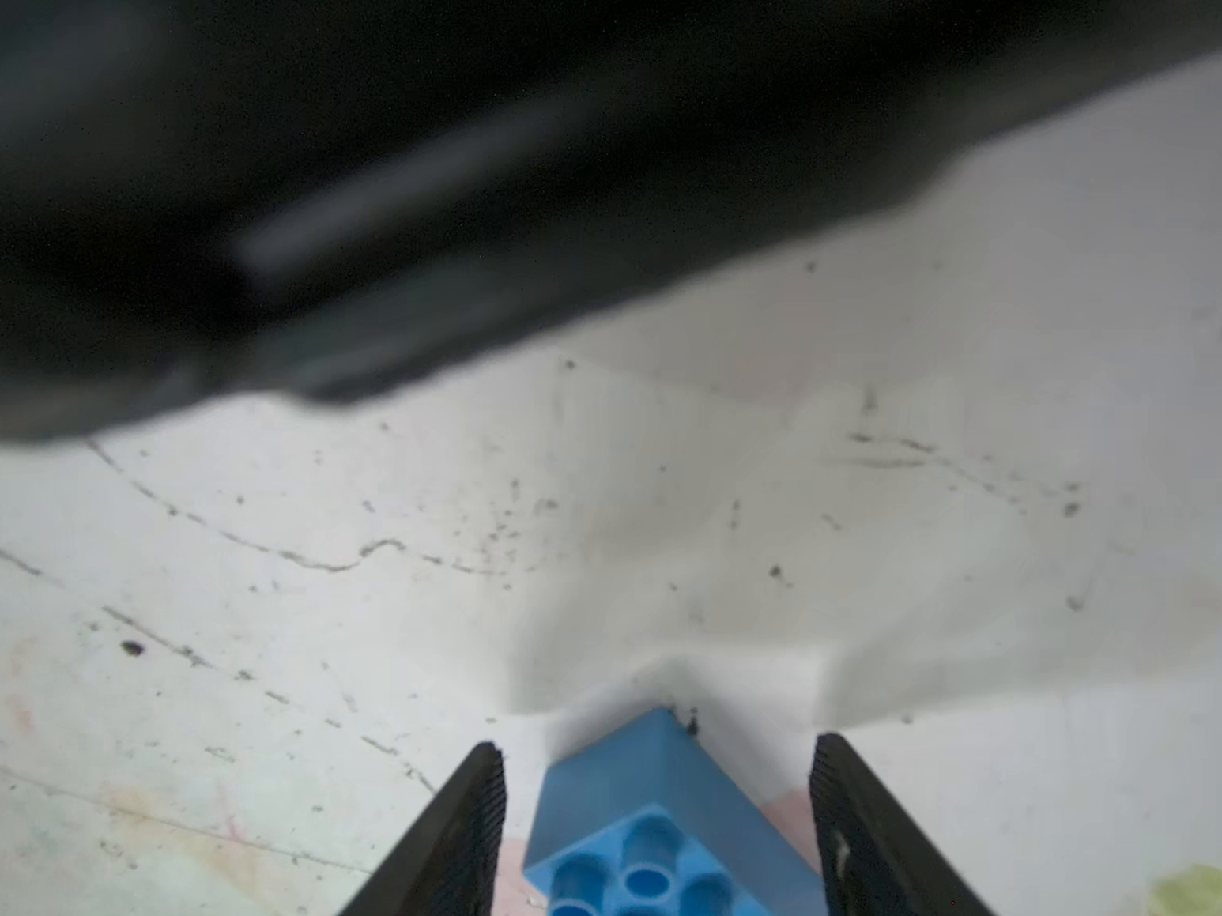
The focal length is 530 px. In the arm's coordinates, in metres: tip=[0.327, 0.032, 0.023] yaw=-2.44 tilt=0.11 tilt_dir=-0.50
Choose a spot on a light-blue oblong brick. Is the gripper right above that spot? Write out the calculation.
Light-blue oblong brick: pixel (640, 819)
Spot straight below the gripper: (656, 767)
Offset right in the image ≈ -0.002 m
Offset up in the image ≈ -0.002 m
Image right, in the arm's axes = (cos(yaw), sin(yaw)) = (cos(-2.44), sin(-2.44)) = (-0.764, -0.645)
Image up, in the arm's axes = (-sin(yaw), cos(yaw)) = (0.645, -0.764)
Move = offset right × image right + offset up × image up = -0.002 × (-0.764, -0.645) + (-0.002) × (0.645, -0.764) = (0.000, 0.003) m
New position = tip + move = (0.327, 0.032) + (0.000, 0.003) = (0.327, 0.035) m
Distance to move = √(0.000² + 0.003²) = 0.003 m
Lined up (within 0.02 m)? 0.003 < 0.02, so yes
